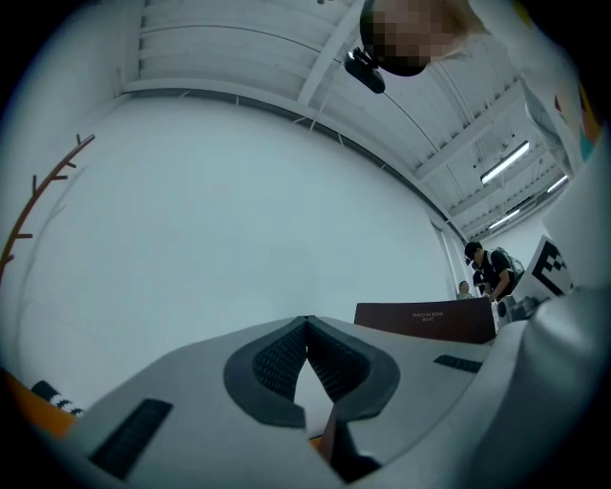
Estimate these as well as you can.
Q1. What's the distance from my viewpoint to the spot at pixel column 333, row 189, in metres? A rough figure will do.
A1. 0.84 metres or so.

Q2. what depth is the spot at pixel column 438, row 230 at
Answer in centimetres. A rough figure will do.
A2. 235 centimetres.

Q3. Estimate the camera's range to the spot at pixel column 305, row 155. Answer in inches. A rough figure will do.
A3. It's 35 inches away.

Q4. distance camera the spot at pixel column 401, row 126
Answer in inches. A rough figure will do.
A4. The depth is 46 inches.

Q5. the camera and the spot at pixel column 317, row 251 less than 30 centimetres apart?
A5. No.

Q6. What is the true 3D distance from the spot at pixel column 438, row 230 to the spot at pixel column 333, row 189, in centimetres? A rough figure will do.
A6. Close to 299 centimetres.

